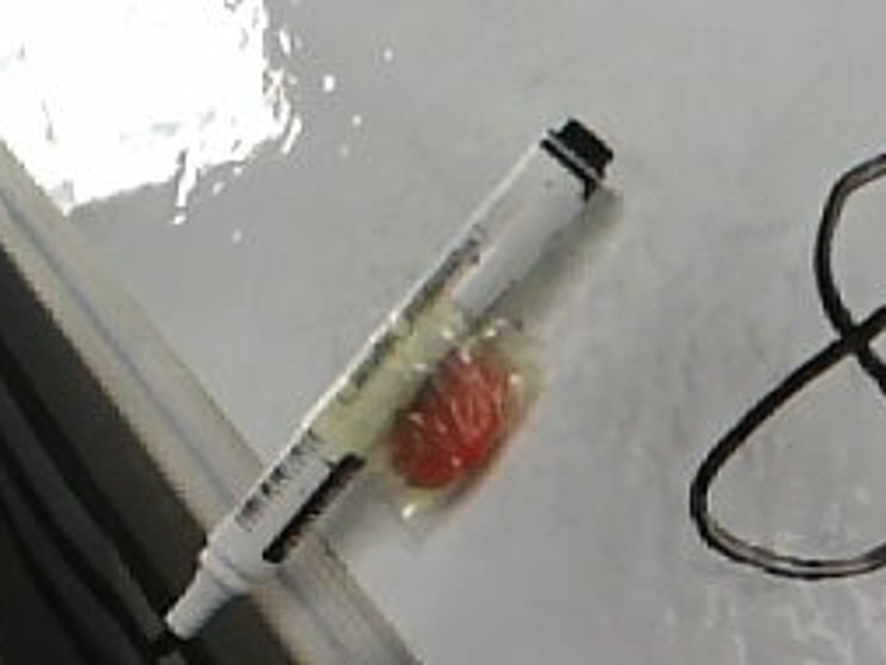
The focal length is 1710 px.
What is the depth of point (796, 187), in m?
0.33
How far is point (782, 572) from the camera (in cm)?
29.5
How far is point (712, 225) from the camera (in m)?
0.34
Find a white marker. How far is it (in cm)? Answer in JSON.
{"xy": [548, 190], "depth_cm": 33.8}
